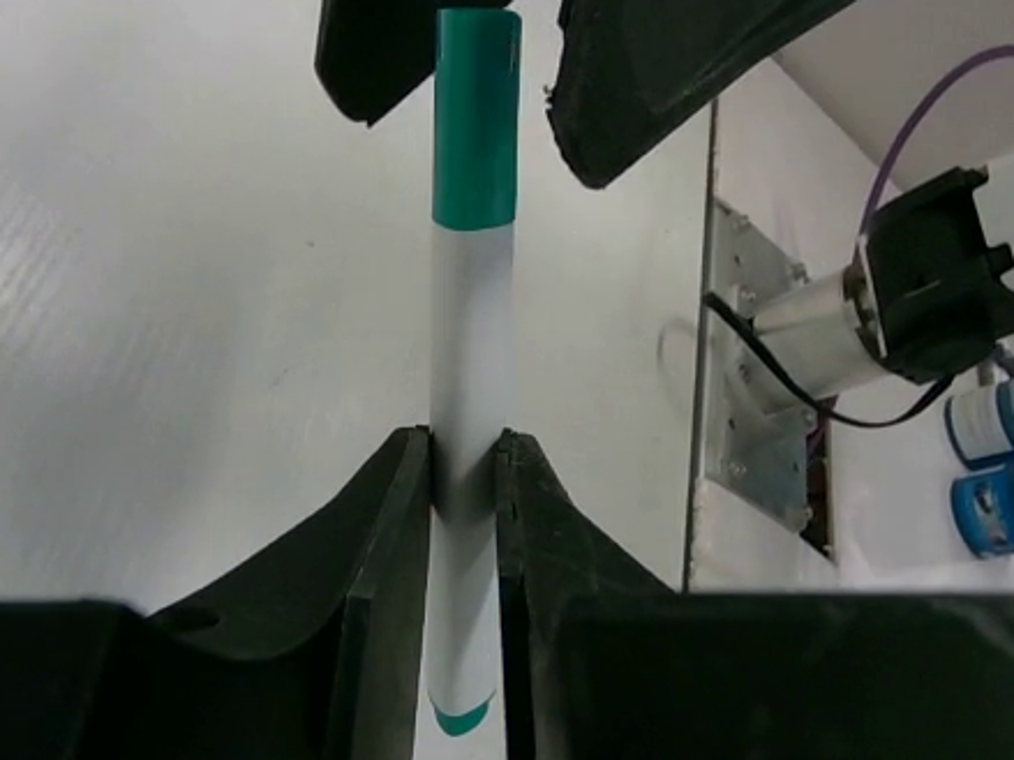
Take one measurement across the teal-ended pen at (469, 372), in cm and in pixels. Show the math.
True span: about 1.3 cm
Edge pixels: (432, 372), (513, 373)
Apparent span = sqrt((513 - 432)^2 + (373 - 372)^2) = 81 px
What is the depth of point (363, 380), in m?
0.366
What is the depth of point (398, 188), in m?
0.416
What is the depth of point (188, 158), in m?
0.348
